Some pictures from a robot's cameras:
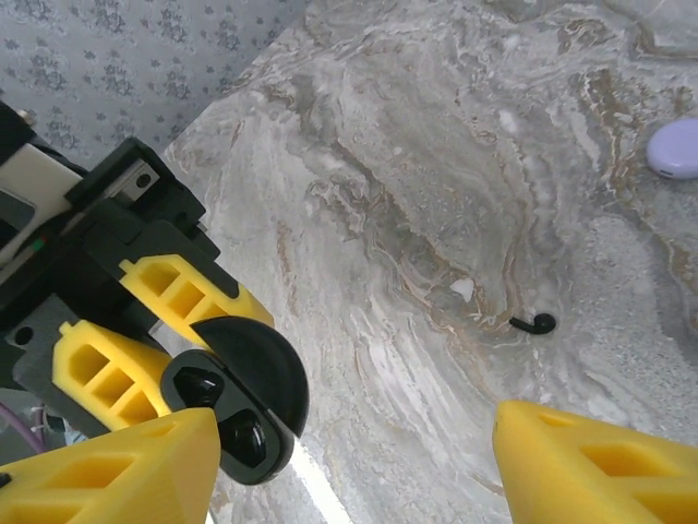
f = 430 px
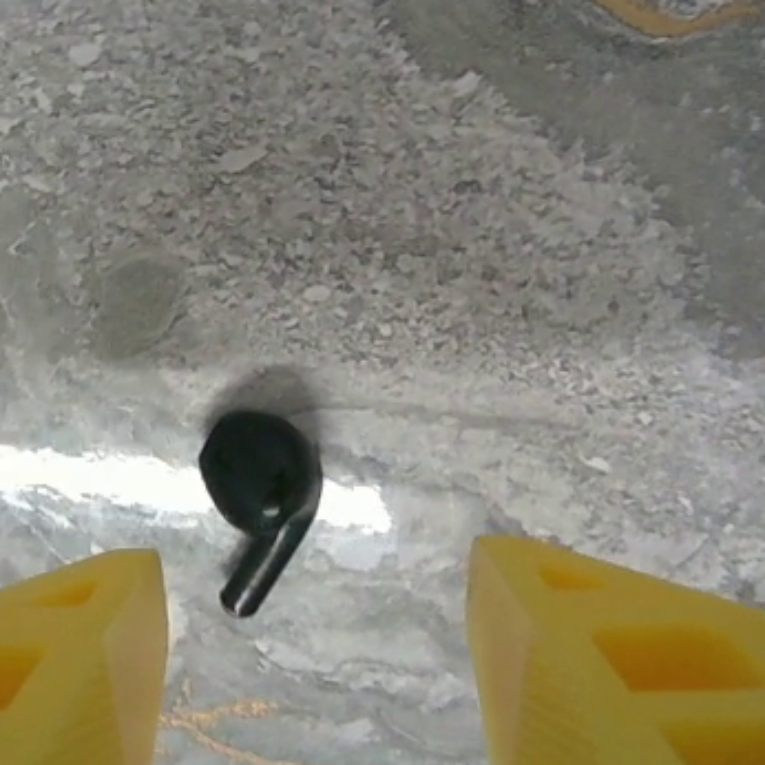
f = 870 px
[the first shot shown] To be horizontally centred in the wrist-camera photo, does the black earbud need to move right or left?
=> left
